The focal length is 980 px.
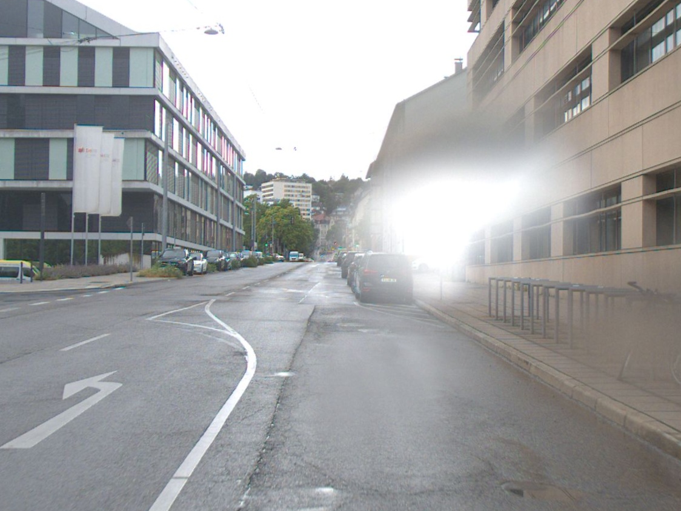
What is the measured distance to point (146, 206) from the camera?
253ft

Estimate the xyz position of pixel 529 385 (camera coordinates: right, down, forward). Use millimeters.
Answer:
(2289, 1497, 11843)

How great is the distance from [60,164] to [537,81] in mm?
47461

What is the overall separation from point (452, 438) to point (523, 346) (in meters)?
7.39

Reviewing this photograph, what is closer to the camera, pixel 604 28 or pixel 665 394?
pixel 665 394

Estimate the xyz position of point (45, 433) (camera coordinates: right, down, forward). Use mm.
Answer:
(-2574, 1477, 8595)

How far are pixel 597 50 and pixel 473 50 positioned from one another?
2635cm

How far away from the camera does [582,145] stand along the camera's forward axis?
1181 inches

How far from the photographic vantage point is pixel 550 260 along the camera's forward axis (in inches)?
1355

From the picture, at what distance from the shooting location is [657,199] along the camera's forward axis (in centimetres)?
2389

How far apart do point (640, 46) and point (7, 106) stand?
61.3 metres

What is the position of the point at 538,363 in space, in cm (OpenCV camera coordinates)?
(270, 139, 1324)

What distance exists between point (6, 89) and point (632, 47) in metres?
60.7

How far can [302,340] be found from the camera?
17444 millimetres

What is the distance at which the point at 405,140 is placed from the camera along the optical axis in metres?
76.9

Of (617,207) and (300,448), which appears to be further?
(617,207)

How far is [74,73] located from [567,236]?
54583mm

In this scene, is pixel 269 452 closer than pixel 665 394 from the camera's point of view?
Yes

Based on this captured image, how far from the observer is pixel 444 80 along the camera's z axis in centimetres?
7680

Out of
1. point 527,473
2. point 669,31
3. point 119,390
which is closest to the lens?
point 527,473

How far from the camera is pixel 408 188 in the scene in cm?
7679

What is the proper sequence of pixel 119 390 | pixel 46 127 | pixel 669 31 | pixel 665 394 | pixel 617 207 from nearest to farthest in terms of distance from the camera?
pixel 665 394
pixel 119 390
pixel 669 31
pixel 617 207
pixel 46 127

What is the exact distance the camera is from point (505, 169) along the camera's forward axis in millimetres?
43692
